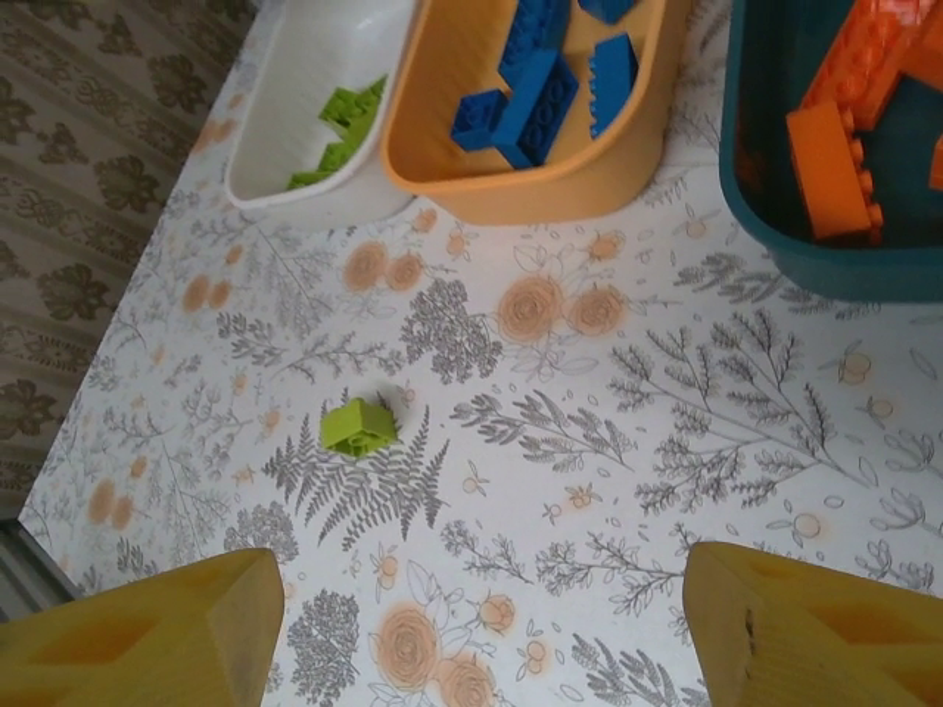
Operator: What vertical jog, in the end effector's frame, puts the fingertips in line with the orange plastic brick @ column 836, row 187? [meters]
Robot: 0.035 up
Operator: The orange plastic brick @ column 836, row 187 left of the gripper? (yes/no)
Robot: No.
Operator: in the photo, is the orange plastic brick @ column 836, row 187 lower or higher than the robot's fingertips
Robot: Higher.
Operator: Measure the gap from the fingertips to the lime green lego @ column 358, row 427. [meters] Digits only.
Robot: 0.244
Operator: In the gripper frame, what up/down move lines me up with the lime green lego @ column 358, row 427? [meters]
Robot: 0.105 down
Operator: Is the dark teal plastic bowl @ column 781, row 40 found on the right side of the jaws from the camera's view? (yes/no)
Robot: Yes.
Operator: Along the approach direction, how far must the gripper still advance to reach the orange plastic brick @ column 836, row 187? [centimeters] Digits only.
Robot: 16.4
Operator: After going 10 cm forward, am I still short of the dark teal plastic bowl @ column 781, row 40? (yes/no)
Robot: Yes.
